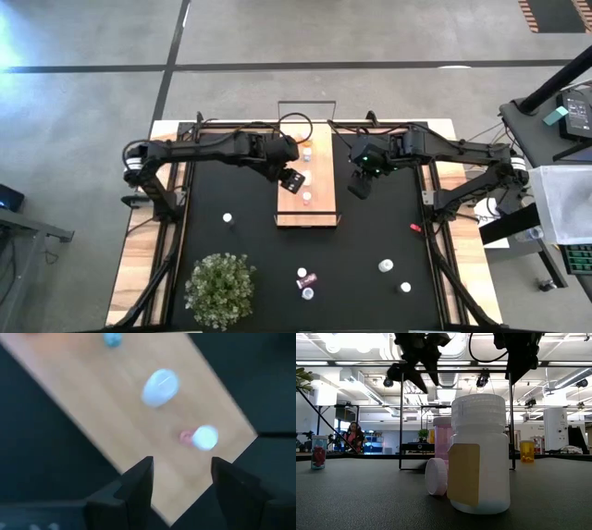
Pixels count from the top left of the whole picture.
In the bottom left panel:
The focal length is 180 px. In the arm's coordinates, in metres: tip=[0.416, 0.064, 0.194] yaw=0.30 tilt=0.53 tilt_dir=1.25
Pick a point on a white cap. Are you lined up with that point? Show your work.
White cap: at (204, 437)
Spot straight below the gripper: (142, 455)
Offset right in the picture ≈ 0.057 m
Offset up in the picture ≈ 0.021 m
Picture right, in the arm's axes = (cos(yaw), sin(yaw)) = (cos(0.30), sin(0.30)) = (0.955, 0.296)
Picture up, in the arm's axes = (-sin(yaw), cos(yaw)) = (-0.296, 0.955)
Move = offset right · picture right + offset up · picture up = 0.057 · (0.955, 0.296) + 0.021 · (-0.296, 0.955) = (0.048, 0.037) m
New position = tip + move = (0.416, 0.064) + (0.048, 0.037) = (0.464, 0.101) m
Length of the move = √(0.048² + 0.037²) = 0.061 m
Lined up (within 0.02 m)? 0.061 ≥ 0.02, so no
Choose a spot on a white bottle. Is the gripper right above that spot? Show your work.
White bottle: at (160, 388)
Spot straight below the gripper: (142, 455)
Offset right in the picture ≈ 0.006 m
Offset up in the picture ≈ 0.071 m
Picture right, in the arm's axes = (cos(yaw), sin(yaw)) = (cos(0.30), sin(0.30)) = (0.955, 0.296)
Picture up, in the arm's axes = (-sin(yaw), cos(yaw)) = (-0.296, 0.955)
Move = offset right · picture right + offset up · picture up = 0.006 · (0.955, 0.296) + 0.071 · (-0.296, 0.955) = (-0.015, 0.070) m
New position = tip + move = (0.416, 0.064) + (-0.015, 0.070) = (0.401, 0.134) m
Length of the move = √((-0.015)² + 0.070²) = 0.072 m
Lined up (within 0.02 m)? 0.072 ≥ 0.02, so no
